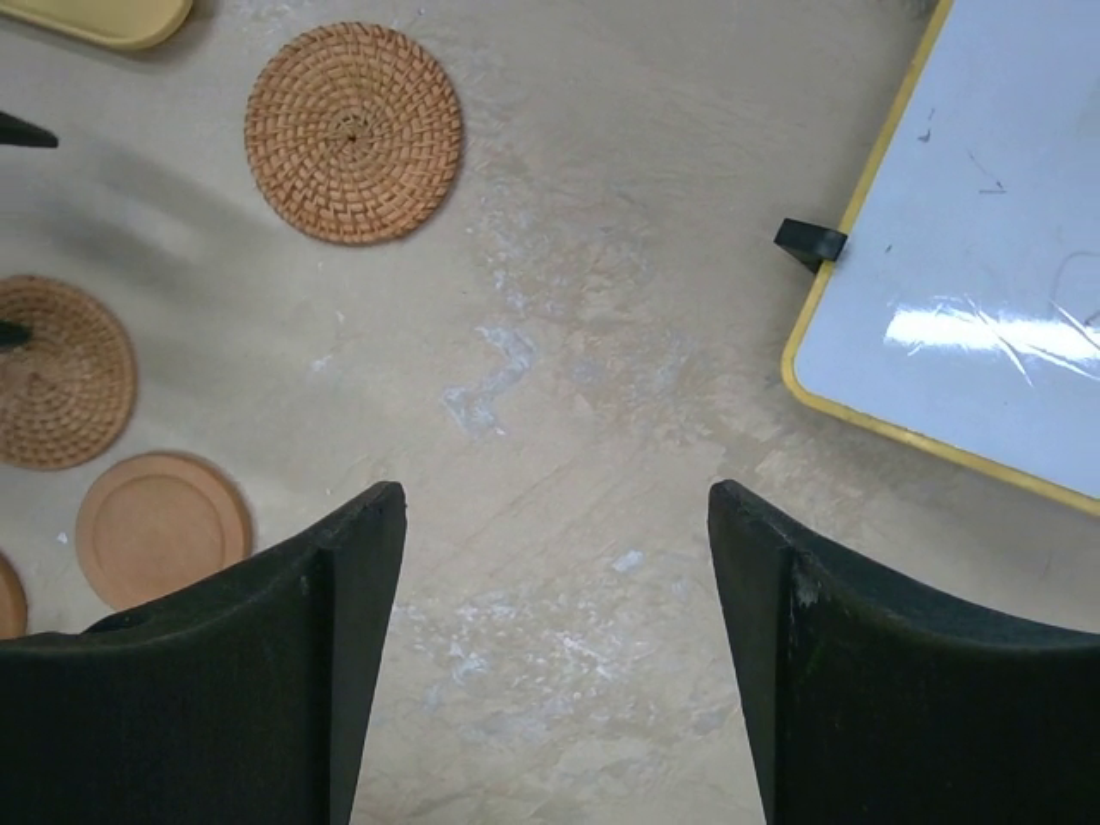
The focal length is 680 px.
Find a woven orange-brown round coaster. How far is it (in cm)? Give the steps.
Pixel: (353, 121)
Edges: (246, 133), (461, 133)
Size in pixels = 461 - 246 = 215 px
Real size ≈ 10.7 cm
Depth = focal length * real size / size in pixels = 680 * 10.7 / 215 = 33.8 cm
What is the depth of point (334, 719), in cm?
10.4
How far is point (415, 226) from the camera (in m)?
0.336
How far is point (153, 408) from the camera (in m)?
0.347
